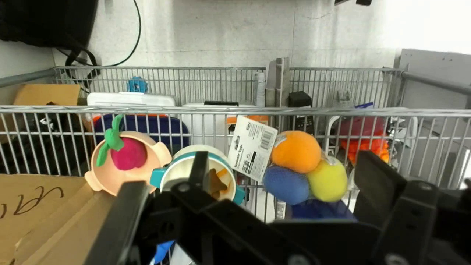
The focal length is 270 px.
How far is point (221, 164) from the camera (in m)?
0.43
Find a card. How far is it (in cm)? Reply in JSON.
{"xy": [252, 145], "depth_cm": 46.7}
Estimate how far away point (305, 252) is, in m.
0.07
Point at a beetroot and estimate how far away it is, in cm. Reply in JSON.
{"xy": [129, 154], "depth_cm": 43.5}
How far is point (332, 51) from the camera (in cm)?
110.3
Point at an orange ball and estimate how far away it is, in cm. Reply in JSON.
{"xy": [296, 151], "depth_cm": 43.2}
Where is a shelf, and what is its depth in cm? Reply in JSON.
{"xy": [206, 109], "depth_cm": 49.0}
